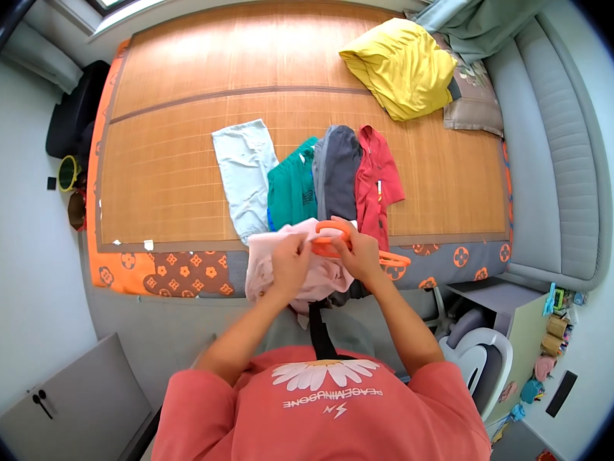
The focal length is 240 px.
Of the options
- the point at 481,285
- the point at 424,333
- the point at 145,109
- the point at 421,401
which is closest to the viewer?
the point at 421,401

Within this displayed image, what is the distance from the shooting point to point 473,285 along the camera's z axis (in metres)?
1.005

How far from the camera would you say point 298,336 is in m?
0.524

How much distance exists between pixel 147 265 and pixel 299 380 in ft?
2.504

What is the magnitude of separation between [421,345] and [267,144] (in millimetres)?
725

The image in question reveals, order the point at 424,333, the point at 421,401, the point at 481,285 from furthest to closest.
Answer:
the point at 481,285 → the point at 424,333 → the point at 421,401

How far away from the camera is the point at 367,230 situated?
747 millimetres

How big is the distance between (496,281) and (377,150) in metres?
1.086

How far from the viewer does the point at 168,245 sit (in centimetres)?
74.8

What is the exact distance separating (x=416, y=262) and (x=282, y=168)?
0.587 meters

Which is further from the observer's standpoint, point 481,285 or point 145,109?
point 481,285

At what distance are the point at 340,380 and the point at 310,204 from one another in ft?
1.953

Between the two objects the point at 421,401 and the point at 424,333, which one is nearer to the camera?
the point at 421,401

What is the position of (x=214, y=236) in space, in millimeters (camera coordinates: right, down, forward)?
(-314, 19, 760)

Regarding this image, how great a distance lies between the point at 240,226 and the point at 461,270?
87.1 cm

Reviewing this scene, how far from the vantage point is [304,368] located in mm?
277

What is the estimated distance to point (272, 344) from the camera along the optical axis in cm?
47.5

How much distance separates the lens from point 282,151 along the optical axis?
0.771 meters

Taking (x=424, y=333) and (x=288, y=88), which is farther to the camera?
(x=288, y=88)

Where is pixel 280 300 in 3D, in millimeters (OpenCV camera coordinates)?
(-46, 122, 396)

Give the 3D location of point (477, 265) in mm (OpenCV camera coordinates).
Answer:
(739, 148, 813)

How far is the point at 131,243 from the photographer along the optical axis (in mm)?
721

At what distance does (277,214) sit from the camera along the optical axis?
2.345 ft
